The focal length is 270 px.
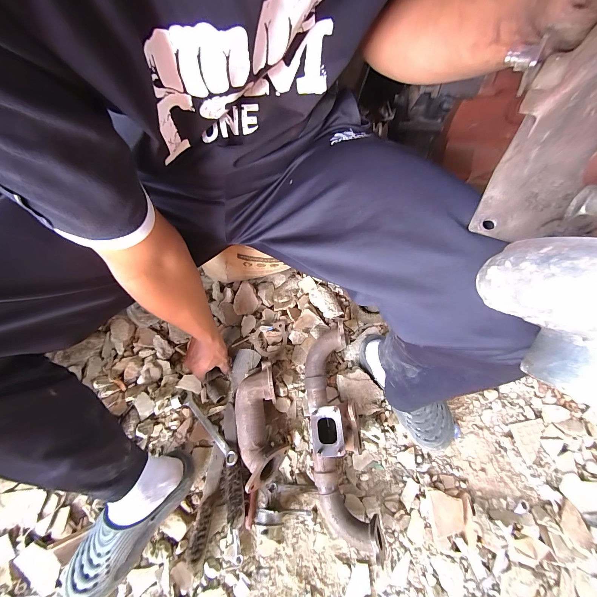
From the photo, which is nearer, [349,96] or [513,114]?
[349,96]

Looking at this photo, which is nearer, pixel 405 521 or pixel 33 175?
pixel 33 175

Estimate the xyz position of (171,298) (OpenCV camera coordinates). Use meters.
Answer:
(-0.170, 0.000, 0.365)

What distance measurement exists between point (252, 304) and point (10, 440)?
1.505 feet

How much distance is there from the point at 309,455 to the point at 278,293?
1.261ft

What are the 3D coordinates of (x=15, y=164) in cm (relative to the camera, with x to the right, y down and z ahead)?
(-18.3, -8.7, 17.6)

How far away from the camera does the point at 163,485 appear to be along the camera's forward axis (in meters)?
0.507

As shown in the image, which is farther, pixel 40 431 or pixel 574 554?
pixel 574 554

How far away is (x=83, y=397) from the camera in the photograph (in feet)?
1.318

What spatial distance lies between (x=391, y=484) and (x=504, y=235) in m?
0.606

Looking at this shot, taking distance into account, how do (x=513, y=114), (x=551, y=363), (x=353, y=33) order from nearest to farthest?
(x=551, y=363)
(x=353, y=33)
(x=513, y=114)

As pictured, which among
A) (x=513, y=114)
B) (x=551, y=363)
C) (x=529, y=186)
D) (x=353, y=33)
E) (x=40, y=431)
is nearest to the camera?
(x=551, y=363)

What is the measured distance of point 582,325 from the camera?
0.294 feet

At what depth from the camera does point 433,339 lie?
0.236 meters

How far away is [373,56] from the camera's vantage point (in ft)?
1.008

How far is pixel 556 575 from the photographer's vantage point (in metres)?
0.532

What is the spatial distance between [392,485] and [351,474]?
3.64 inches

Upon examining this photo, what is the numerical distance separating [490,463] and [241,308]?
26.89 inches

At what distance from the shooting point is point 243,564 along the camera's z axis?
1.749ft

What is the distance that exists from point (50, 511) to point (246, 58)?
0.826m

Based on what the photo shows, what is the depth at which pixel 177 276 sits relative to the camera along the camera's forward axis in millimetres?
353

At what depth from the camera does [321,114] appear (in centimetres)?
32.9

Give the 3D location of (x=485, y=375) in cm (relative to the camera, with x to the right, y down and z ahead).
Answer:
(19.4, 7.9, 28.0)
